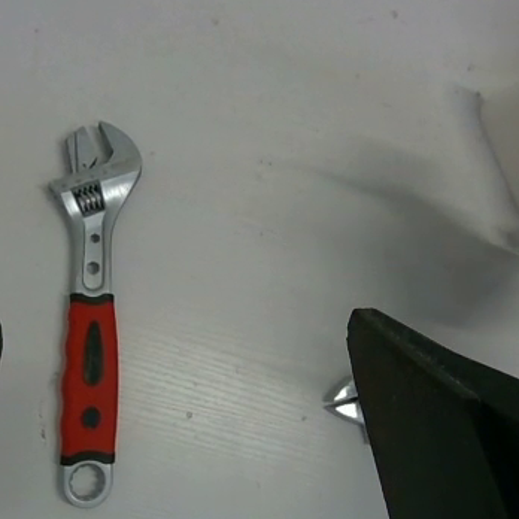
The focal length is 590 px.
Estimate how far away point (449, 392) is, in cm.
9.1
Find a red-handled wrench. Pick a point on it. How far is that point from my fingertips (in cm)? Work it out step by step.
Where the fingertips would meet: pixel (172, 321), depth ≈ 14.9 cm
Red-handled wrench: pixel (93, 193), depth ≈ 39.5 cm
Forward = object depth − fingertip depth = 39.5 − 14.9 = 24.6 cm
Right of the fingertips ≈ -6.3 cm
Down from the fingertips ≈ -6.0 cm
Straight-line distance = √(forward² + right² + down²) = √(24.6² + (-6.3)² + (-6.0)²) = 26.1 cm
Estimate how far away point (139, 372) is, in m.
0.390
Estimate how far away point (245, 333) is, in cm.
41.8
